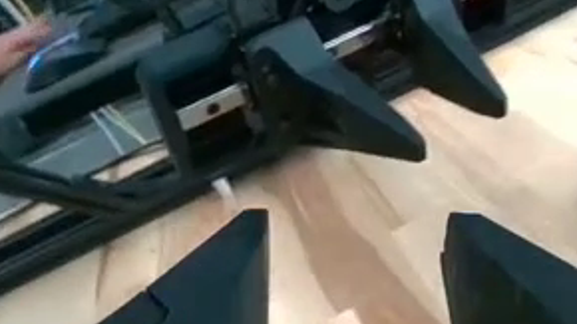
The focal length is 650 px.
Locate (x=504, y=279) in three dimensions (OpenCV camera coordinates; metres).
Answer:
(0.027, 0.014, 0.080)

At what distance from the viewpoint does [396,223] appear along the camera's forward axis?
43.2 cm

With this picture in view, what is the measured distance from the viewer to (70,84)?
0.865 m

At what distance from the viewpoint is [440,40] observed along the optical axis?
0.268 meters

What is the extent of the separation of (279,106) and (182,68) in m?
0.046

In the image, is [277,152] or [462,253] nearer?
[462,253]

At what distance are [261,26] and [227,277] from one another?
21.0 cm

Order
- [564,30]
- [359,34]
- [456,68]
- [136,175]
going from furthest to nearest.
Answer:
[136,175], [564,30], [359,34], [456,68]

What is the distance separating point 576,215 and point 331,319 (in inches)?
6.05

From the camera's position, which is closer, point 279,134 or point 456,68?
point 456,68

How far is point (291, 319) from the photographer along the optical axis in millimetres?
400

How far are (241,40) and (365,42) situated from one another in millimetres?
56

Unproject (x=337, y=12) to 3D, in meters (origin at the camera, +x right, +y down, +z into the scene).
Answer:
(0.022, -0.067, 0.285)

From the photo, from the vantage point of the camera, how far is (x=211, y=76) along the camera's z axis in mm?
272

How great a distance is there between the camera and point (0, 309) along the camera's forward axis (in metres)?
0.560

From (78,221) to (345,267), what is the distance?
0.287 m

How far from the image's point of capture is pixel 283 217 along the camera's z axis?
496mm

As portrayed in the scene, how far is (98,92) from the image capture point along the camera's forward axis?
871 mm

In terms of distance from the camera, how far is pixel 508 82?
0.526 meters

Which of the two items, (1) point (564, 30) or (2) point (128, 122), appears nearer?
(1) point (564, 30)

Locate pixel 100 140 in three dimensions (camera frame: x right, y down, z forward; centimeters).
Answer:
(-23.5, -2.9, 81.8)

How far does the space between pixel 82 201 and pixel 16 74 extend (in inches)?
19.83

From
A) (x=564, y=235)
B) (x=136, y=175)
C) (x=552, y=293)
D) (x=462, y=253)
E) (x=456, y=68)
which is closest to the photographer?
(x=552, y=293)
